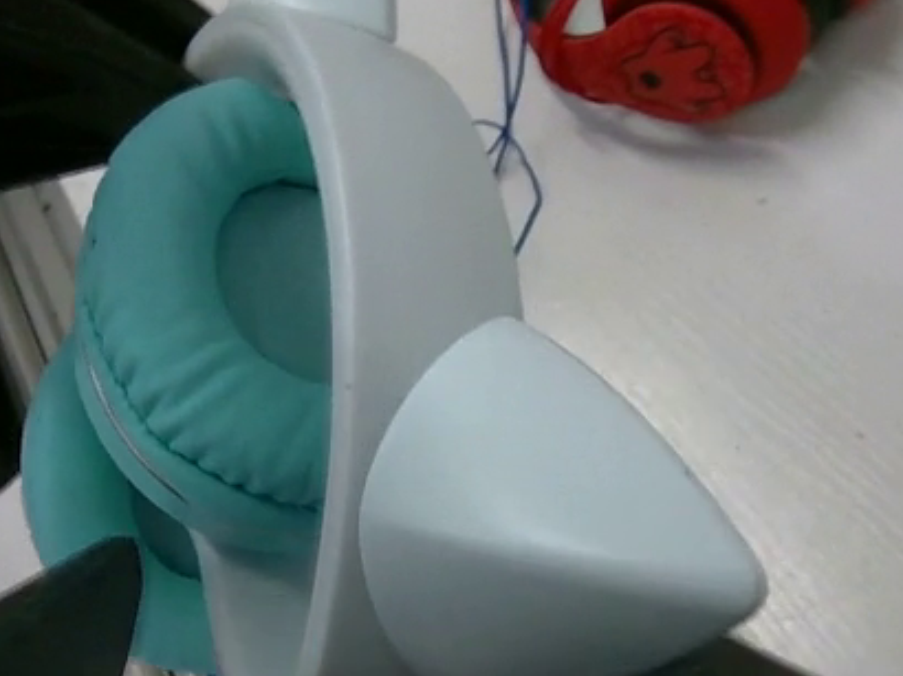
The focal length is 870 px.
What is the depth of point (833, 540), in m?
0.301
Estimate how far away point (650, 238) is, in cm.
37.3
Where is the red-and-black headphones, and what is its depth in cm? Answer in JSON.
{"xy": [716, 12], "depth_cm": 31.8}
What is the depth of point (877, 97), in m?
0.348
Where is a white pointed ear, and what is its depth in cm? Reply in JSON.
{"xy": [549, 553], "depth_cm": 8.6}
